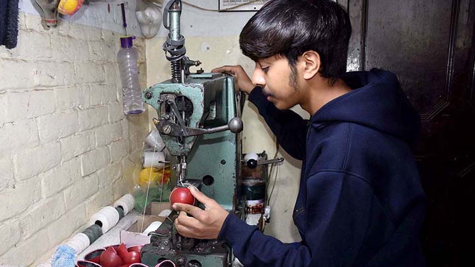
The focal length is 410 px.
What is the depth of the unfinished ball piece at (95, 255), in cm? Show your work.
Opposite edges: (84, 259), (104, 249)
Actual span ≈ 8.2 cm
Span in the image = sqrt((104 - 84)^2 + (259 - 249)^2) = 22 px
Distance from the camera = focal length * actual span / span in the image = 410 * 8.2 / 22 = 152.8 cm
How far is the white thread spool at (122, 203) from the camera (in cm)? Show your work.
Opposite edges: (116, 207), (131, 194)
Actual span ≈ 9.9 cm
Span in the image = sqrt((131 - 116)^2 + (207 - 194)^2) = 20 px
Distance from the camera = focal length * actual span / span in the image = 410 * 9.9 / 20 = 202.9 cm
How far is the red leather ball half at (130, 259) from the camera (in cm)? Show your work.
Opposite edges: (122, 258), (140, 258)
Actual span ≈ 6.1 cm
Span in the image = 140 - 122 = 18 px
Distance from the camera = focal length * actual span / span in the image = 410 * 6.1 / 18 = 138.9 cm
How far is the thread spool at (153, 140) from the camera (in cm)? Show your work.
Opposite edges: (151, 129), (162, 150)
Actual span ≈ 13.3 cm
Span in the image = sqrt((162 - 151)^2 + (150 - 129)^2) = 24 px
Distance from the camera = focal length * actual span / span in the image = 410 * 13.3 / 24 = 227.2 cm
